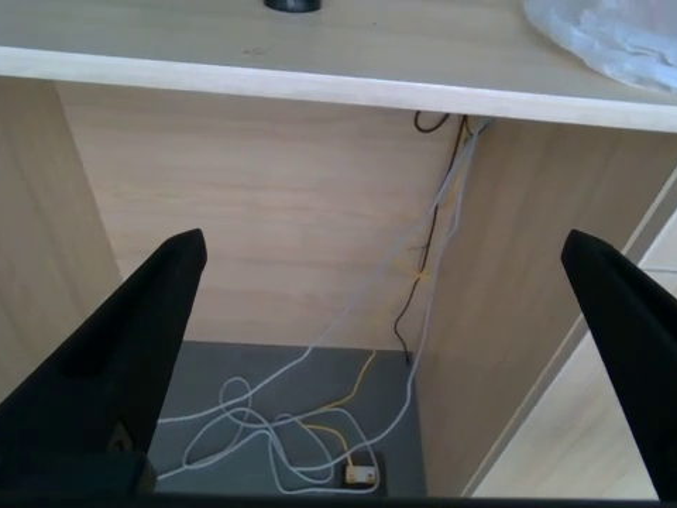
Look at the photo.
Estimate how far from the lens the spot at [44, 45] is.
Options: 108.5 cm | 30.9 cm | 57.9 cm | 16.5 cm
30.9 cm
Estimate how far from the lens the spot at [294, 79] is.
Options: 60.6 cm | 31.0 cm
31.0 cm
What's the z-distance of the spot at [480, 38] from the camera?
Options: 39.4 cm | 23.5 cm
39.4 cm
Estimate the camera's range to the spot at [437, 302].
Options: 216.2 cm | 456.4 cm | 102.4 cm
102.4 cm
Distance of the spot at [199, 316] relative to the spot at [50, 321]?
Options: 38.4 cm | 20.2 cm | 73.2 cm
38.4 cm
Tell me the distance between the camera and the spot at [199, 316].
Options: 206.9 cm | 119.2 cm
119.2 cm
